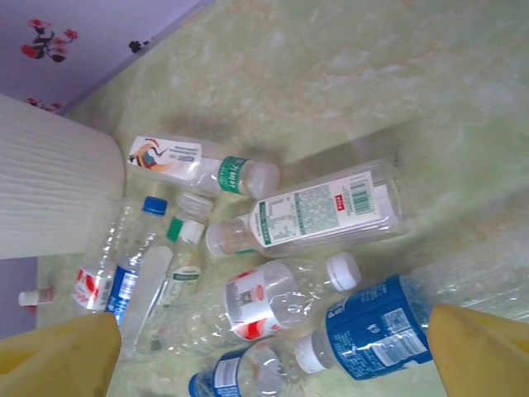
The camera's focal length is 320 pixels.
Input: To centre the blue-capped bottle @ (144, 231) in the frame, would a right or left pan of the camera help?
Output: Left
Input: Going to the red label @ (340, 206) after the blue-capped bottle @ (144, 231), would the gripper head left or right?
Output: Right
Input: With a depth crop keeping only points closer than some threshold, which of the red label @ (340, 206) or the blue-capped bottle @ (144, 231) could be kept while the other is removed?
Output: The red label
